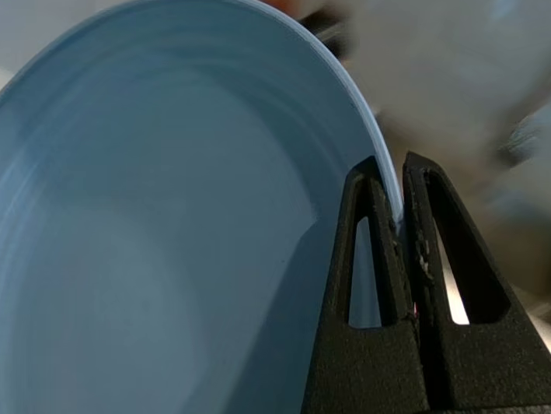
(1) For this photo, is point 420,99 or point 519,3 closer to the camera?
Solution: point 519,3
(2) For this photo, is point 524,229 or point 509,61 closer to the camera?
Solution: point 509,61
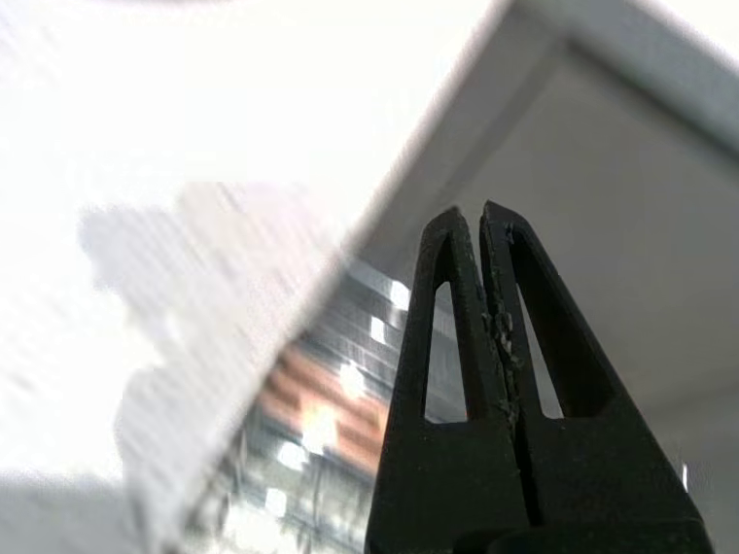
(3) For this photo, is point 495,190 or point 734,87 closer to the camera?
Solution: point 734,87
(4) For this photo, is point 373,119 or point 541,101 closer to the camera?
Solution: point 373,119
